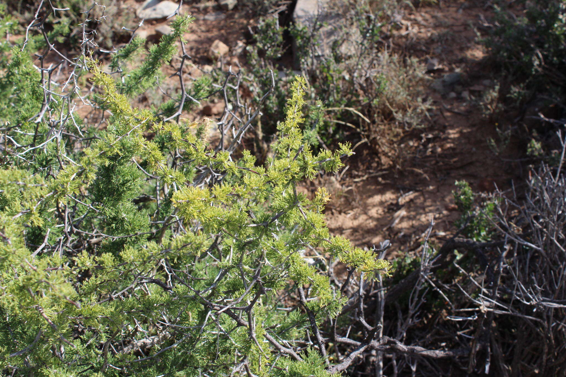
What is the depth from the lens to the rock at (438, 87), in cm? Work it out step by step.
Edges: (436, 79), (443, 94)
Physical size across the view ≈ 18.5 cm
Apparent size = √((443 − 436)² + (94 − 79)²) = 17 px
Focal length ≈ 390 px
Distance = focal length × physical size / apparent size = 390 × 18.5 / 17 = 424.4 cm
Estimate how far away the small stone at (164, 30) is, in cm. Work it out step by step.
Edges: (155, 30), (171, 28)
Physical size across the view ≈ 21.5 cm
Apparent size = √((171 − 155)² + (30 − 28)²) = 16 px
Distance = focal length × physical size / apparent size = 390 × 21.5 / 16 = 524.1 cm
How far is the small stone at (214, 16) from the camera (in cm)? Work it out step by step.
Edges: (202, 17), (225, 15)
Physical size across the view ≈ 33.6 cm
Apparent size = √((225 − 202)² + (17 − 15)²) = 23 px
Distance = focal length × physical size / apparent size = 390 × 33.6 / 23 = 569.7 cm
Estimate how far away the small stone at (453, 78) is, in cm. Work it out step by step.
Edges: (442, 80), (461, 75)
Physical size across the view ≈ 22.2 cm
Apparent size = √((461 − 442)² + (80 − 75)²) = 20 px
Distance = focal length × physical size / apparent size = 390 × 22.2 / 20 = 432.9 cm
